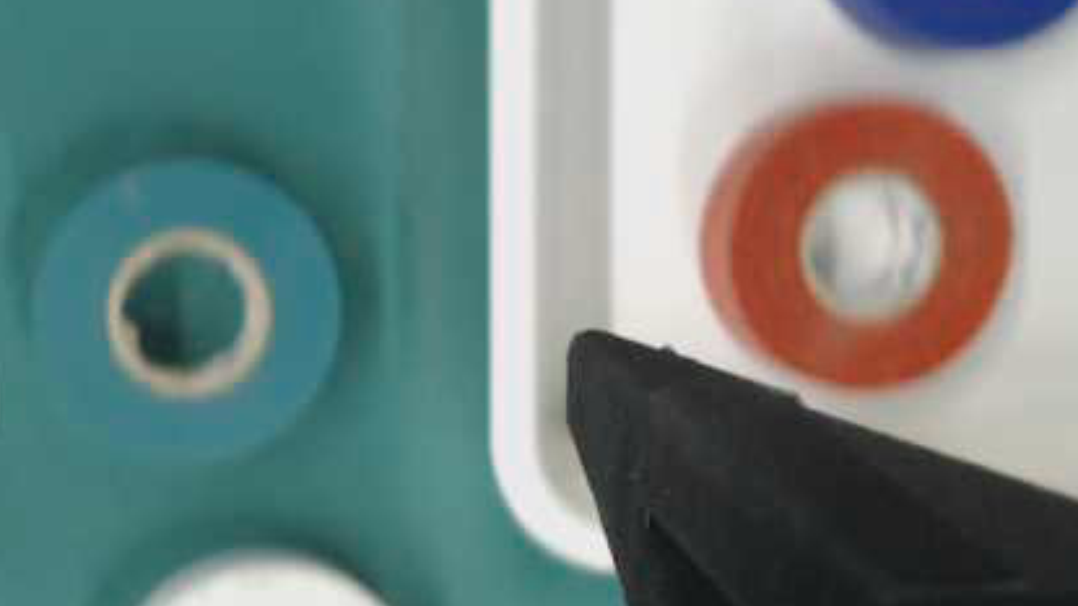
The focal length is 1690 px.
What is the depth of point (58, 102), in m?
0.386
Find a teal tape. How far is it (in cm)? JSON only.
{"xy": [164, 196], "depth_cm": 37.9}
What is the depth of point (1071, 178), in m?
0.432
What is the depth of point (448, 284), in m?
0.405
